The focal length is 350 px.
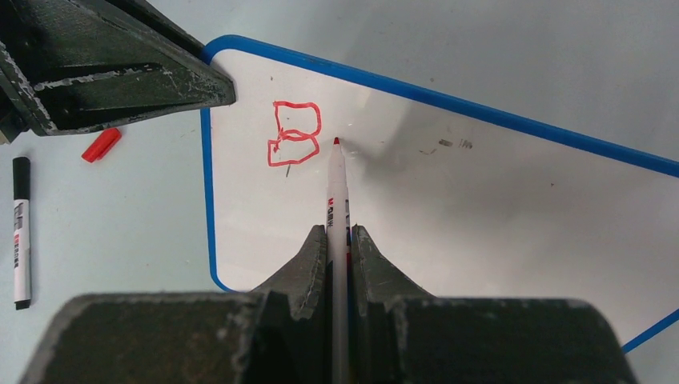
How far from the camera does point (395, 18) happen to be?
0.364 metres

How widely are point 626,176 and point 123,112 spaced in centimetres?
23.7

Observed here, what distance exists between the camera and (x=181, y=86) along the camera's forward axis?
0.158 meters

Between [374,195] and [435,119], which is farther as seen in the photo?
[374,195]

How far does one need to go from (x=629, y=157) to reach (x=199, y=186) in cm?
31.8

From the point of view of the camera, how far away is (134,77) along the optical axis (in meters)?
0.149

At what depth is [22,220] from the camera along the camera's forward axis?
0.314 metres

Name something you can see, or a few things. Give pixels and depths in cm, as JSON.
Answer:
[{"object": "red marker", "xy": [339, 200], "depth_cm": 13.9}]

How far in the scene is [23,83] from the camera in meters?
0.135

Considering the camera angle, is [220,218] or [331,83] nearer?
[331,83]

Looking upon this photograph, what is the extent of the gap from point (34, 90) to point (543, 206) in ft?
0.780

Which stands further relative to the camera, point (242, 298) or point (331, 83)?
point (331, 83)

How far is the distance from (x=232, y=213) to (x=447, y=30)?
0.292 m

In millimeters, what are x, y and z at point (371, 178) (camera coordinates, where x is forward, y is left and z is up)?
(191, -16, 8)

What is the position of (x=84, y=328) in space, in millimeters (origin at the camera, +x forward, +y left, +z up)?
(33, 25, -13)

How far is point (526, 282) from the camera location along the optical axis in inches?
8.32

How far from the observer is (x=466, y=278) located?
220mm

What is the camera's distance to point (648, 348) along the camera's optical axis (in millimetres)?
296
